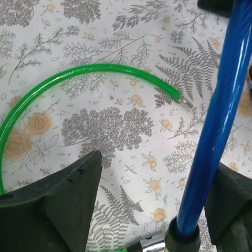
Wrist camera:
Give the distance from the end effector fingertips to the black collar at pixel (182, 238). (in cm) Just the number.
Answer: 5.4
